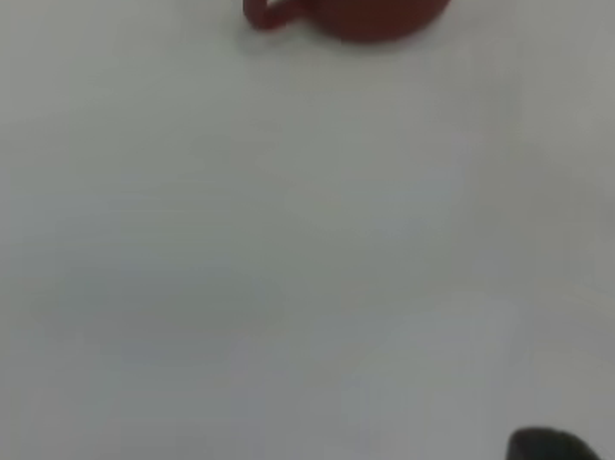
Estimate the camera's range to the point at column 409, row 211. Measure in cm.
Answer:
53.4 centimeters
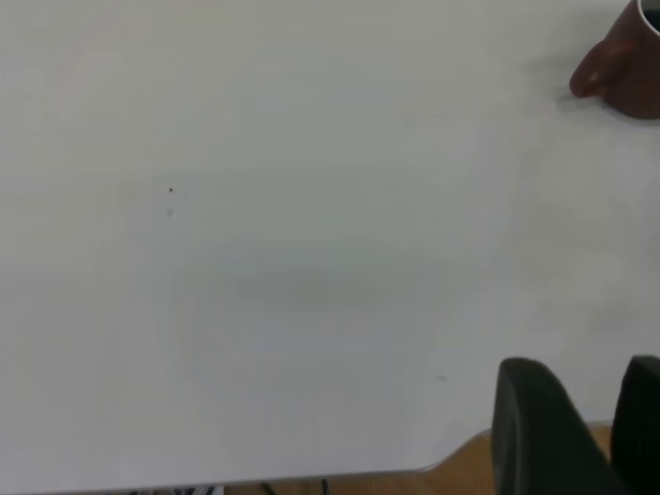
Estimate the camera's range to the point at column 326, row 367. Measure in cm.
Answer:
48.1 centimeters
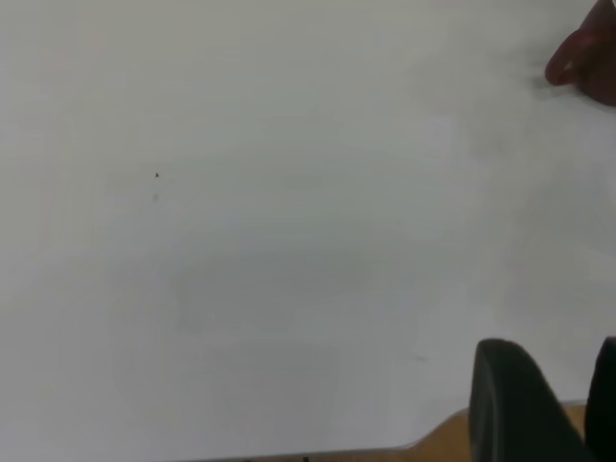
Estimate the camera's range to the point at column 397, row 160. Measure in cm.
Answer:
54.9 centimeters
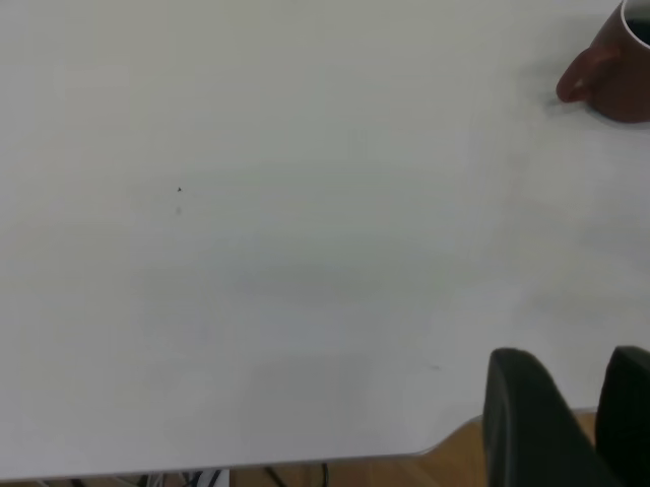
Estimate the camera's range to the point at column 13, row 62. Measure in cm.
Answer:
59.5 centimeters
